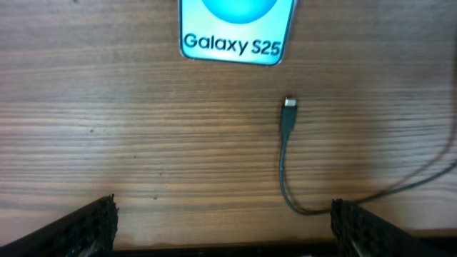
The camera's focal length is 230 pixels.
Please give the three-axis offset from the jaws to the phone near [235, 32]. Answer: Right by 0.5 cm; up by 6.3 cm; forward by 8.8 cm
